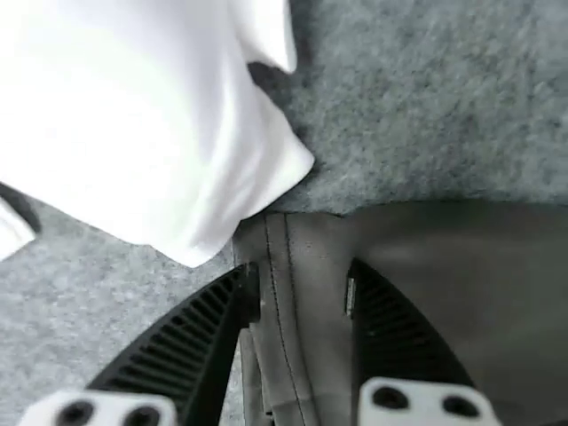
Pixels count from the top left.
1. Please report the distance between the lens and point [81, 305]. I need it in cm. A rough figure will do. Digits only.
15
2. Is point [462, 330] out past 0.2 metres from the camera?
No.
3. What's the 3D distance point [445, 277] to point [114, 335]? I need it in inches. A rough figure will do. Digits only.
5
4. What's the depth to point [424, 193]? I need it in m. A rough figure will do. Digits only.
0.13
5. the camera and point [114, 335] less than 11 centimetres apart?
No.
